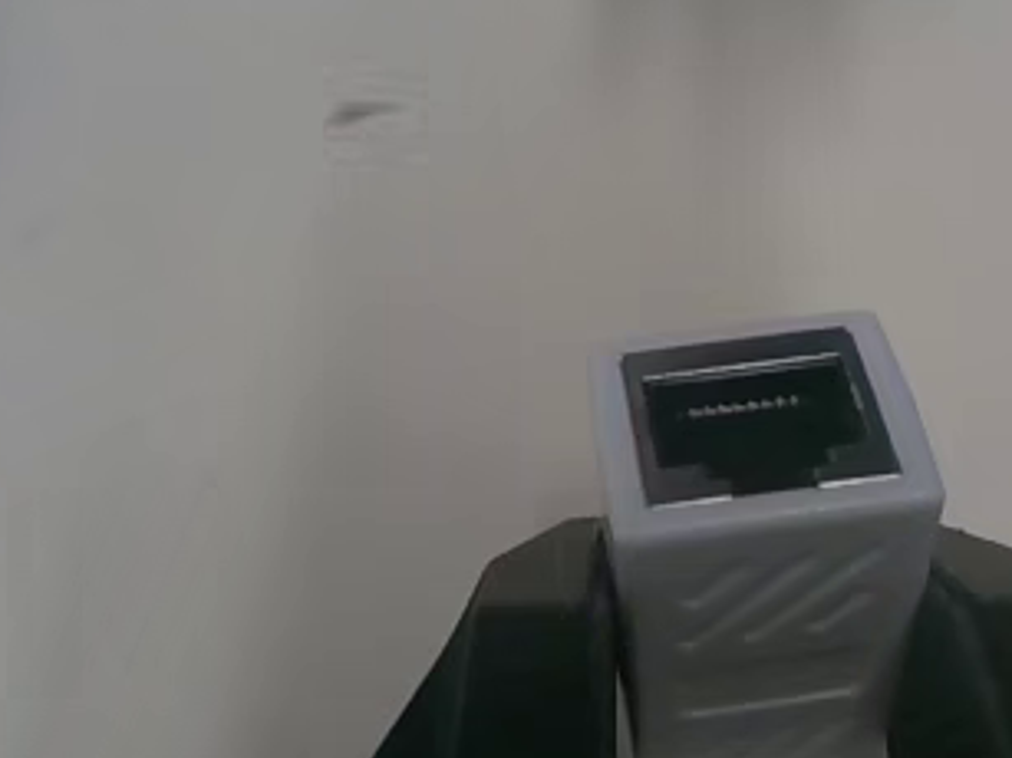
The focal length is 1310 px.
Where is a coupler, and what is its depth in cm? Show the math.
Position in the image: (769, 509)
Endpoints: (615, 583), (933, 545)
Size in the image = √((933 − 615)² + (583 − 545)²) = 320 px
Actual size ≈ 2.0 cm
Distance = focal length × actual size ÷ size in the image = 1310 × 2.0 ÷ 320 = 8.2 cm
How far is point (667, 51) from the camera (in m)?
0.141
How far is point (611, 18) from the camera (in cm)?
14.3
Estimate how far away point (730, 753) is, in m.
0.094
